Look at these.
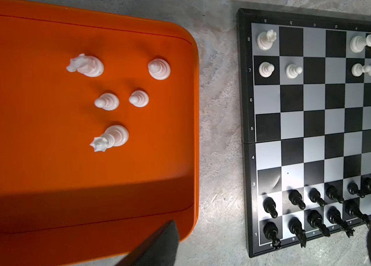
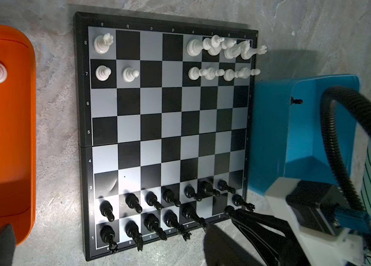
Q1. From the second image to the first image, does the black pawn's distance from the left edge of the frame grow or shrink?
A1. grow

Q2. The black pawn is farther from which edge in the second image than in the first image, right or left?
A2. right

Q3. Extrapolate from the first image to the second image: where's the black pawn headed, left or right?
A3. left

